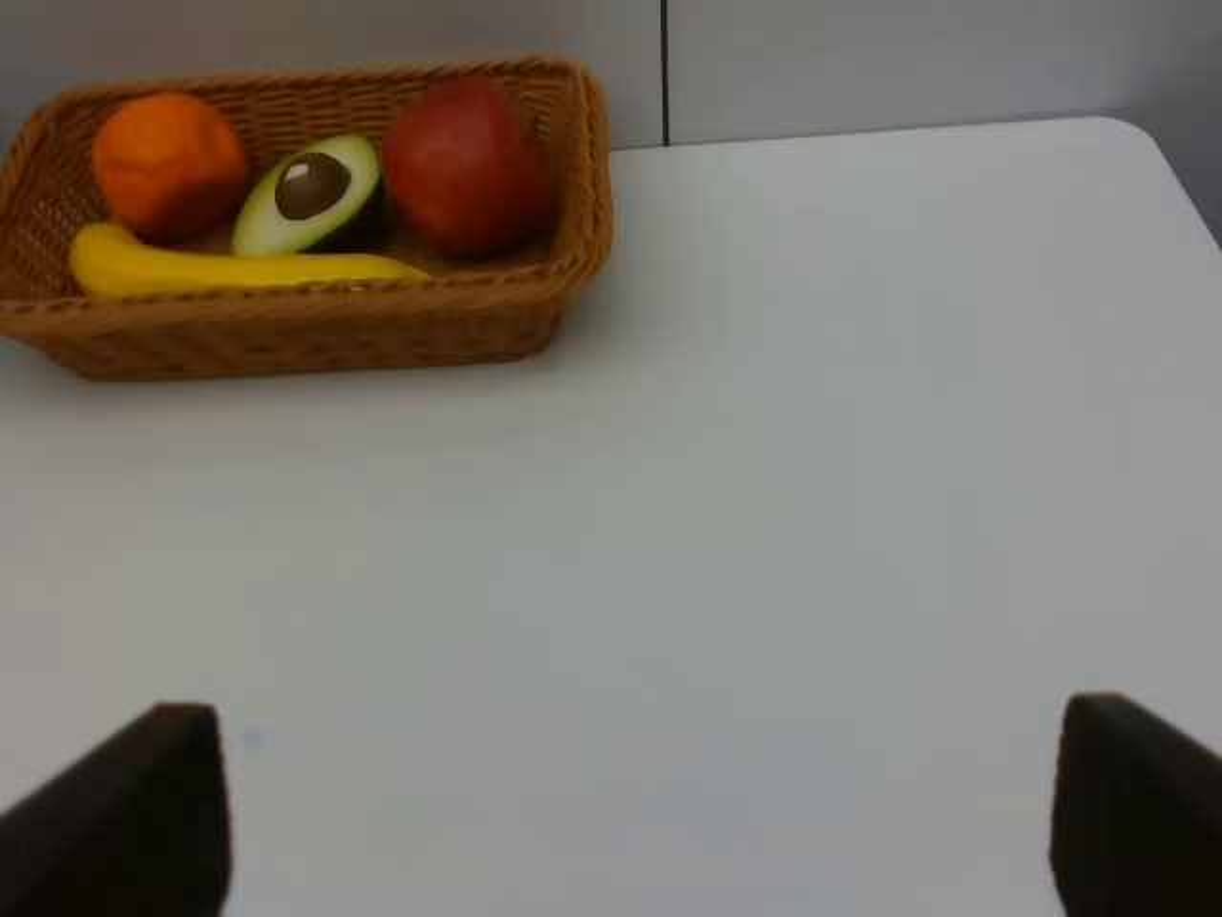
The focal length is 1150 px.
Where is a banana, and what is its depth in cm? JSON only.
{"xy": [111, 262], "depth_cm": 54.3}
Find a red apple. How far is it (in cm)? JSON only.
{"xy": [468, 182], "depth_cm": 53.4}
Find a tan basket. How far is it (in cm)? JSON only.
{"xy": [485, 310], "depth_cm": 48.7}
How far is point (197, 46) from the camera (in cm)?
61.1
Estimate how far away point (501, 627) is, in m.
0.44
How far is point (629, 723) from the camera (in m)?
0.41
